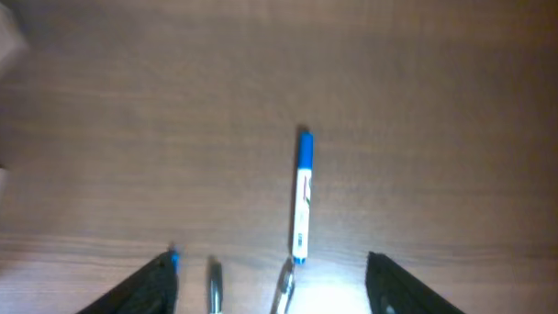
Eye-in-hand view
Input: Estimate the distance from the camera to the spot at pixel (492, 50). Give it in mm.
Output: 375 mm.
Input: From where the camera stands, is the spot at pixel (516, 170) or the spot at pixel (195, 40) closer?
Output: The spot at pixel (195, 40).
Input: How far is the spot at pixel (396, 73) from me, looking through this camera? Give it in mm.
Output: 354 mm.
